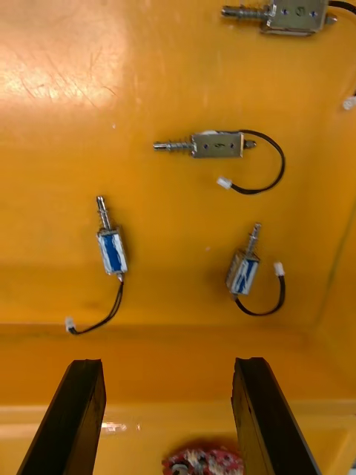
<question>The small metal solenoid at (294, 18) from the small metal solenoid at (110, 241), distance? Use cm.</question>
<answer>About 16.2 centimeters, straight-line.</answer>
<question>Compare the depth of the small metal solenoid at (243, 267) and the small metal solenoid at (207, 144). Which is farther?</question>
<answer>It would be the small metal solenoid at (243, 267).</answer>
